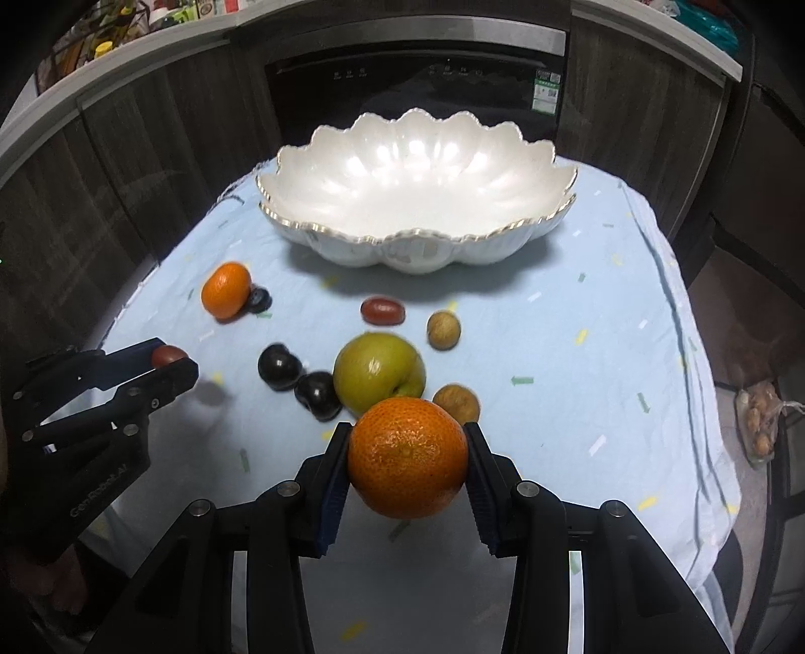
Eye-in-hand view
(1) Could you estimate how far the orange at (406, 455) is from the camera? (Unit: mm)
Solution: About 89 mm.
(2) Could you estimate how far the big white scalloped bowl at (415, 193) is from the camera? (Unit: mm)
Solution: About 293 mm.
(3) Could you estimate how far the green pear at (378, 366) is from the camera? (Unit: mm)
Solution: About 143 mm.
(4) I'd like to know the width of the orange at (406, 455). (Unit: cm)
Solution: About 3.9 cm.
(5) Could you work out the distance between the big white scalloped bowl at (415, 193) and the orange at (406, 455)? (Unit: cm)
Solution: About 28.0 cm.
